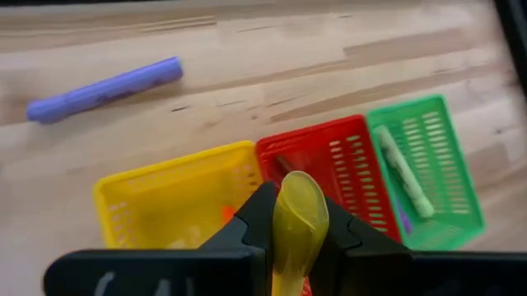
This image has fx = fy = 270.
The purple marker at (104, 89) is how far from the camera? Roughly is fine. 21 centimetres.
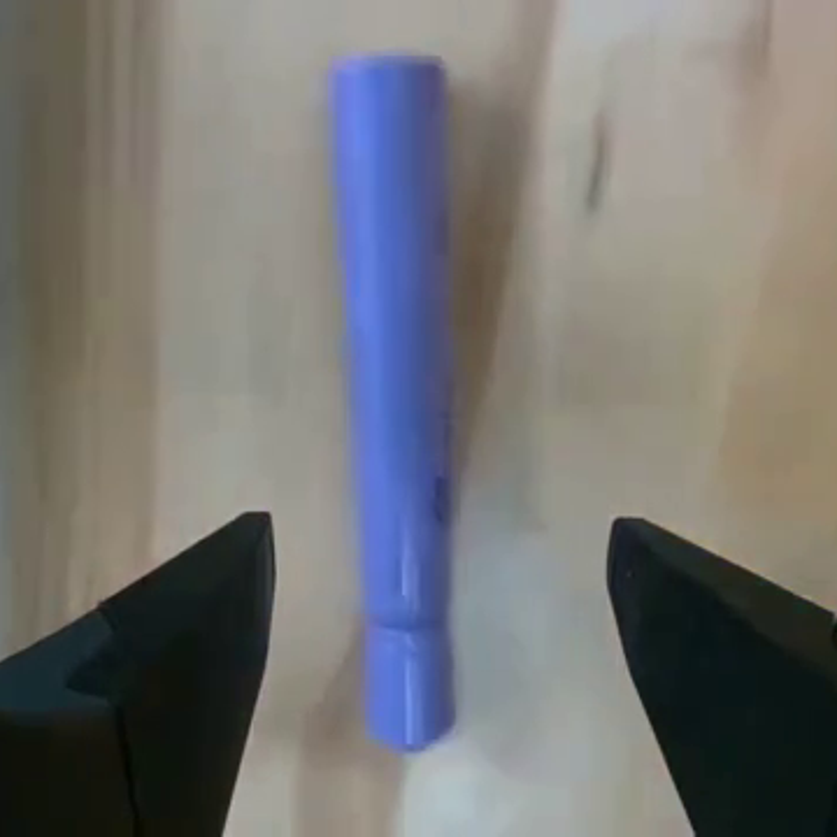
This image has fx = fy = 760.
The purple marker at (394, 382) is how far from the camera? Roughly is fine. 12 centimetres.
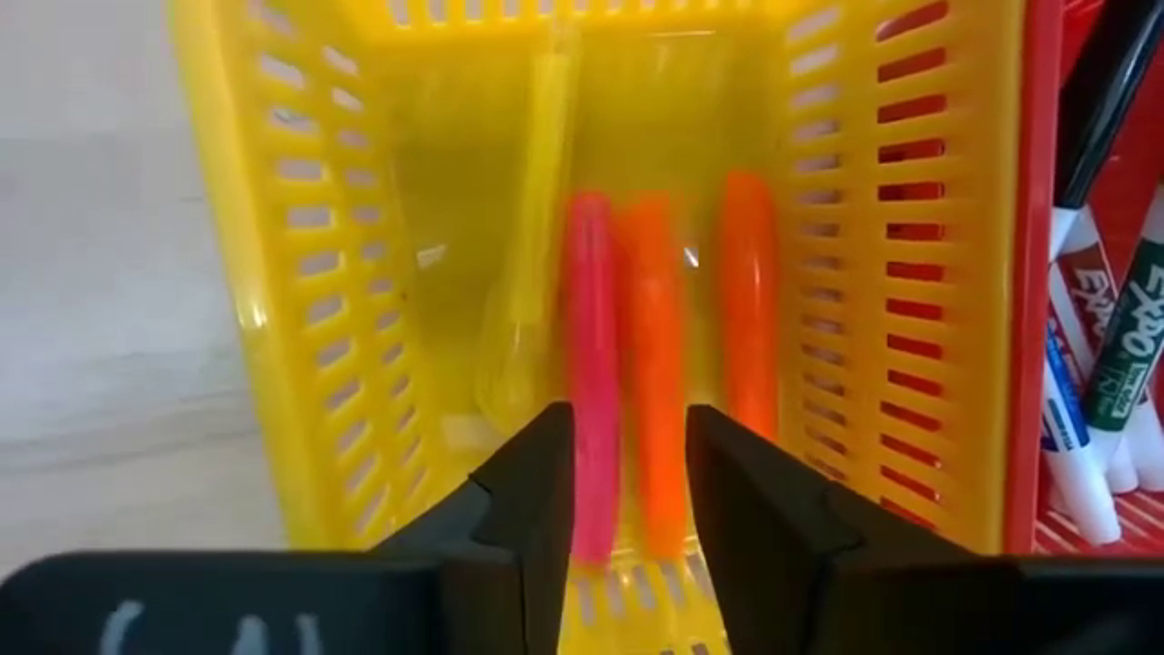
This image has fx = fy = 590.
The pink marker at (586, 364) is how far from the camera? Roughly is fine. 13 centimetres.
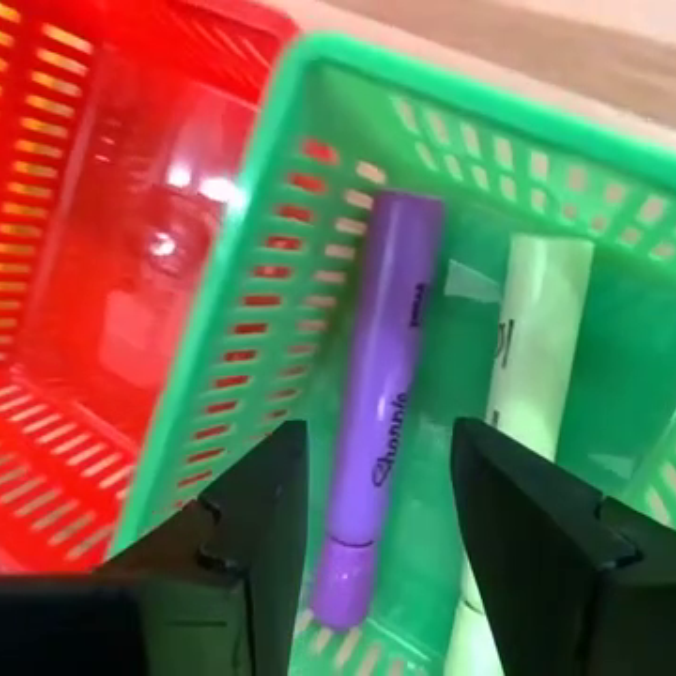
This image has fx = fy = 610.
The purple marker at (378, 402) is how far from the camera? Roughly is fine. 15 centimetres.
